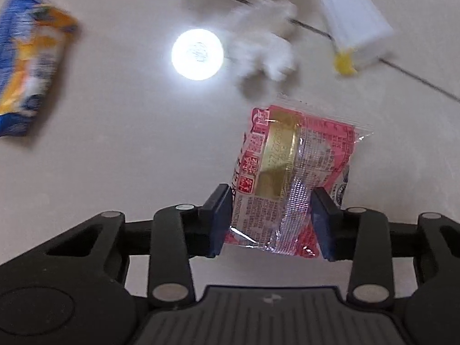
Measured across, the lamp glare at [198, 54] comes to 3.3 cm.
